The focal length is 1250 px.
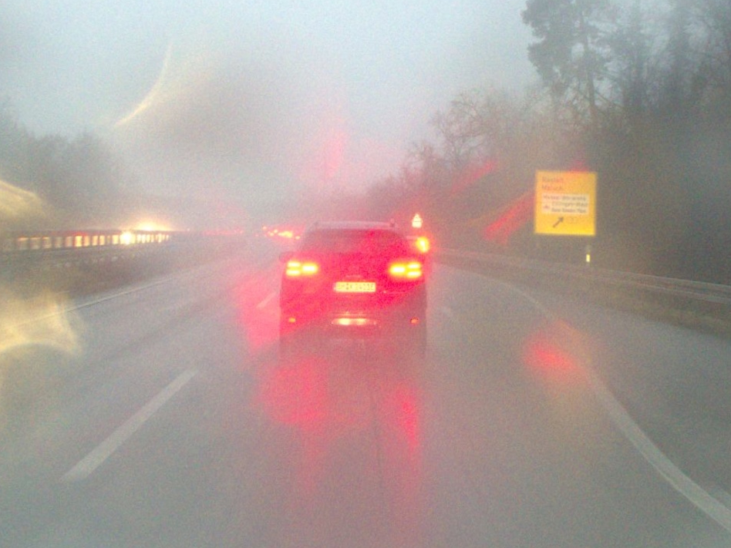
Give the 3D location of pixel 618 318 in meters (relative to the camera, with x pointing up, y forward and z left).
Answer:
(-1.54, 44.78, -9.14)

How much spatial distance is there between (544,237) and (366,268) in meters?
31.8

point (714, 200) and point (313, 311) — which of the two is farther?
point (714, 200)

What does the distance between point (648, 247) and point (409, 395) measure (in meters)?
32.0

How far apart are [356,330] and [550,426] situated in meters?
32.0

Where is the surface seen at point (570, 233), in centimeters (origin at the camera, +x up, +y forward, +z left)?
(140, 4506, -746)

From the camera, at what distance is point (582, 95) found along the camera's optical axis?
44.6 meters

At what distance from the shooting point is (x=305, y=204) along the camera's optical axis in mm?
14007

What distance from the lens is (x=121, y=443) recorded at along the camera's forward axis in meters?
9.21

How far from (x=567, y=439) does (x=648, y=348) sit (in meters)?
4.24

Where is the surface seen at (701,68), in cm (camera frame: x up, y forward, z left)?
(697, 4382, -1197)

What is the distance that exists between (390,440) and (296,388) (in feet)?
3.94

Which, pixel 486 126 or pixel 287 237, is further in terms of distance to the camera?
pixel 486 126

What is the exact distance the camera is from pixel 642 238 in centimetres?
4462

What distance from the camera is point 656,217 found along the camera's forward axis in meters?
44.6

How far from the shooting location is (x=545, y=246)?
45128 mm

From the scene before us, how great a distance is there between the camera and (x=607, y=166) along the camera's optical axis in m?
44.8

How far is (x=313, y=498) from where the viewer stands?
23.4ft

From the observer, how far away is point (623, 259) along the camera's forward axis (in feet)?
147

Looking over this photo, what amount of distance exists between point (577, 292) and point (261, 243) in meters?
32.0

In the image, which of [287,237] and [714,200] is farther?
[714,200]
